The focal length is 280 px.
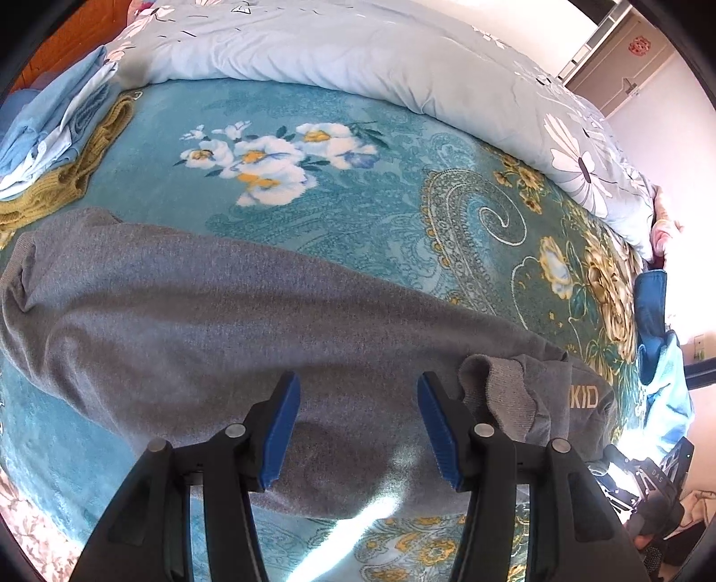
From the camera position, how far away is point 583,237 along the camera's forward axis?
331 millimetres

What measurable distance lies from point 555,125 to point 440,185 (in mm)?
333

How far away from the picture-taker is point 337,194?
0.250 m

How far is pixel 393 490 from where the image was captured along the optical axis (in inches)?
6.07

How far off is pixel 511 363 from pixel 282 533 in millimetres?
224

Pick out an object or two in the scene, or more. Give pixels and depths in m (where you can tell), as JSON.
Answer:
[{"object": "pale blue quilt", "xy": [358, 49]}, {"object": "grey sweatshirt", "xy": [215, 313], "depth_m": 0.163}, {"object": "teal floral blanket", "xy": [339, 210], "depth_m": 0.246}]

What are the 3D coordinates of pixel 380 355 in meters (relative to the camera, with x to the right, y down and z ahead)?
(0.016, 0.033, 0.185)

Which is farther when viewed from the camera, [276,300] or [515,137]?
[515,137]

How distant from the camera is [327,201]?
24.6 cm

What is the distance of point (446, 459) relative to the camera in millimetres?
77

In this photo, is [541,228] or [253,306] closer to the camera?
[253,306]

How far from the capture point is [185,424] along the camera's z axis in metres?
0.133

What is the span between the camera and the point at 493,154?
0.327 meters

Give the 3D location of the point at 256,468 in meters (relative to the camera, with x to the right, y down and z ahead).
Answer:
(-0.030, 0.048, 0.068)

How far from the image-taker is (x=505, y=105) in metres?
0.300

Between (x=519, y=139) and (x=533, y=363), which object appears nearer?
(x=533, y=363)

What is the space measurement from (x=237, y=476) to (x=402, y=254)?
0.719ft

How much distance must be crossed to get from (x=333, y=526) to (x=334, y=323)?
163 mm
